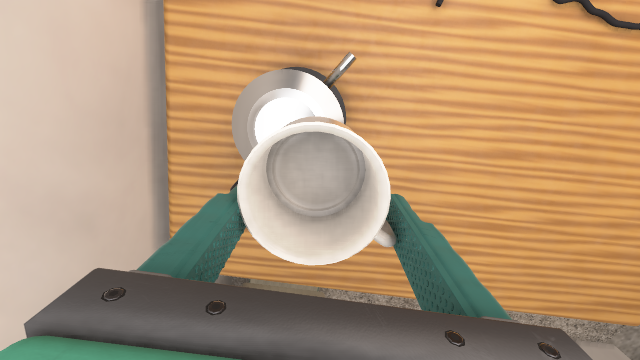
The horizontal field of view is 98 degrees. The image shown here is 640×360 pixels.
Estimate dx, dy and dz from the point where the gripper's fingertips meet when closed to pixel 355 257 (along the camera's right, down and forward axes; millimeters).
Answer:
(95, 199, 563)

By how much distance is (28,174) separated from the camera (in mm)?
395

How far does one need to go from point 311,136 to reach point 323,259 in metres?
0.083

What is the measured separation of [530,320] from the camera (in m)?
1.768

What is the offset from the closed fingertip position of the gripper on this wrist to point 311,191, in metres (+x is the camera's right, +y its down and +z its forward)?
(-0.009, -0.006, -0.003)

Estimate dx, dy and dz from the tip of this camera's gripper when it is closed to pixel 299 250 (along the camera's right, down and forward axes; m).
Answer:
(-0.014, 0.027, -0.046)

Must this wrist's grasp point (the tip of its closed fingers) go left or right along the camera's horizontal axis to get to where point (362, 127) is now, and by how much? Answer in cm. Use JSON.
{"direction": "right", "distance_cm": 9.8}

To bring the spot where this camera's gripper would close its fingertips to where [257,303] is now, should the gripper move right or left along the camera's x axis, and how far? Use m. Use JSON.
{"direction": "left", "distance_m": 0.018}

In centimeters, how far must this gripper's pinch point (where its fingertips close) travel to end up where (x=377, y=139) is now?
49.6

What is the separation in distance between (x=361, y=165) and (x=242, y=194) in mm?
88

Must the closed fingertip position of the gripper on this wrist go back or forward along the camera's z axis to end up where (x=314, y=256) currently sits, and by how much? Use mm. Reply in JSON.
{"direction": "back", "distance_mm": 49}

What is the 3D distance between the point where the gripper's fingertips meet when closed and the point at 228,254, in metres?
0.086

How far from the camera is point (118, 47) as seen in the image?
53.1 cm

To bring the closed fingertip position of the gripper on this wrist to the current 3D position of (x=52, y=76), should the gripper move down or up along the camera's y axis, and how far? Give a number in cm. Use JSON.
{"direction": "up", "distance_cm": 16.5}

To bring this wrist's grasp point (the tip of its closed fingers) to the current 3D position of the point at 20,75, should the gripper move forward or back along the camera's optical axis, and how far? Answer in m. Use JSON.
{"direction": "forward", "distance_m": 0.159}

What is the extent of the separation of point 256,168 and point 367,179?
0.242 ft

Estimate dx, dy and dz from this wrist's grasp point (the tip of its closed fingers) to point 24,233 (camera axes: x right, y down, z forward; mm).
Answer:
(-425, 62, 193)

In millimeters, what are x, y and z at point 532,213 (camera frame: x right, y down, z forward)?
(550, 87, 725)

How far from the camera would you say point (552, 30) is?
0.597 metres

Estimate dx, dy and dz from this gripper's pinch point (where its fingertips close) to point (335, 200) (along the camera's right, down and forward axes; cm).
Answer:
(0.9, 0.1, -0.1)
